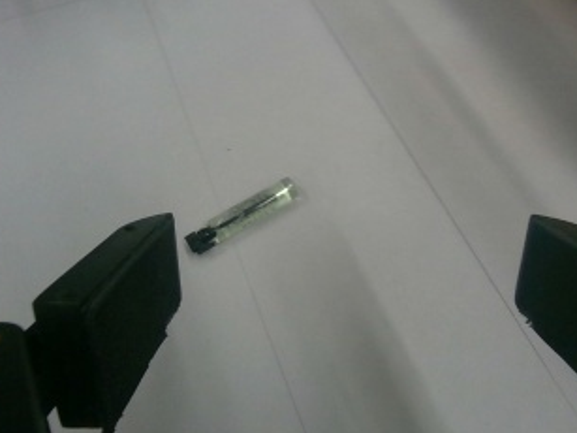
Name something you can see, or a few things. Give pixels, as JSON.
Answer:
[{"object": "small clear tube", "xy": [252, 213]}]

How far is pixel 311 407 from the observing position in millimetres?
148

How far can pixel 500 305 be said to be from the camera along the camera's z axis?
159mm

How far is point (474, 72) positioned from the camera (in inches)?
8.37

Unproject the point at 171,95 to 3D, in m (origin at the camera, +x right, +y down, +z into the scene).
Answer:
(-0.060, -0.063, 0.214)

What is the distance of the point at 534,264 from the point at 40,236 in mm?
188

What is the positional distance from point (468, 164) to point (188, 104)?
0.465ft

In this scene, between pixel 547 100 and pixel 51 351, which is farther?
pixel 547 100

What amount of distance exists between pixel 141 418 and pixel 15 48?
210 mm

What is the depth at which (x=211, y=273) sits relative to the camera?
17.2cm

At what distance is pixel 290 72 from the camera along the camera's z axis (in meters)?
0.218

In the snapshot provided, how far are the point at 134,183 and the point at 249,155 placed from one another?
0.054 meters

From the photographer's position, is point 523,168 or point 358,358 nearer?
point 358,358

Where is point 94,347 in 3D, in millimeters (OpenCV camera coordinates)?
(-30, 20, 64)

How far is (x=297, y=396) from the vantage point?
0.150m

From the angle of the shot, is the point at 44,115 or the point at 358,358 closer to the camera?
the point at 358,358

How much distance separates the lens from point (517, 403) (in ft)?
0.473

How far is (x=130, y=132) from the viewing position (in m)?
0.205
